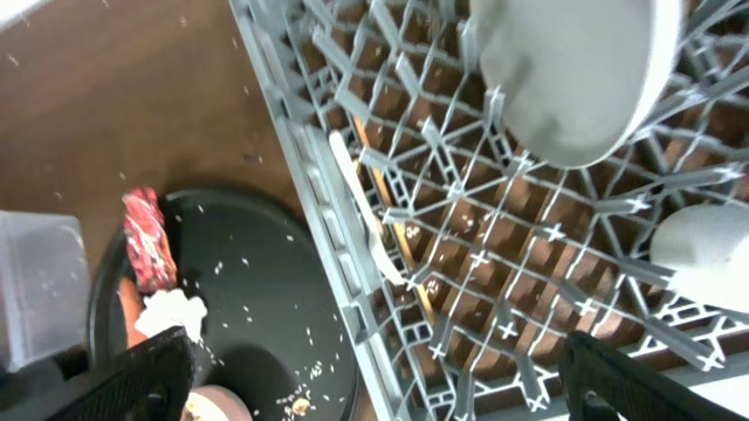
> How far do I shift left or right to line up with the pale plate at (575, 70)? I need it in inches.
5.3 to the right
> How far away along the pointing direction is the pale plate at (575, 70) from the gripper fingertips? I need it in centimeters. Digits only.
19.8
